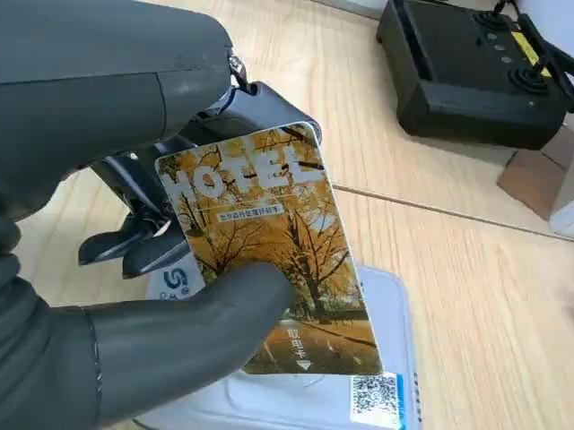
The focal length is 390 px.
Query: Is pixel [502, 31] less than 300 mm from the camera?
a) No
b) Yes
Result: a
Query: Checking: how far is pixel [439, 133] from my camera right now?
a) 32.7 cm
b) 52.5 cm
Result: a
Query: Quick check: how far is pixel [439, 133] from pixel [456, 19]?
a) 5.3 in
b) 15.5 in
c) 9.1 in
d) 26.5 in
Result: a
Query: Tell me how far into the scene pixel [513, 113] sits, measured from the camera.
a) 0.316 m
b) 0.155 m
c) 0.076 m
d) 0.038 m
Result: a
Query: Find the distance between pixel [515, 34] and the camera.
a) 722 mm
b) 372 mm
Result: b
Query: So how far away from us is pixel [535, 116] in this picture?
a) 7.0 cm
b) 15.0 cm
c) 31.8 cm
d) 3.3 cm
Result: c
